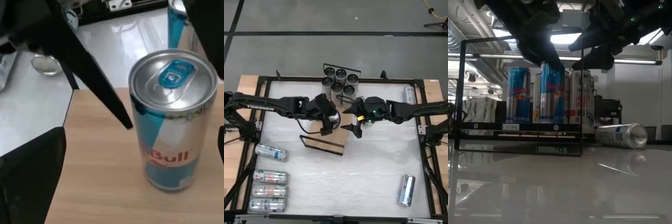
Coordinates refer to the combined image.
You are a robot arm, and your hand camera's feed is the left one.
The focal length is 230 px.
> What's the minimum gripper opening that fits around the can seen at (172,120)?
around 46 millimetres
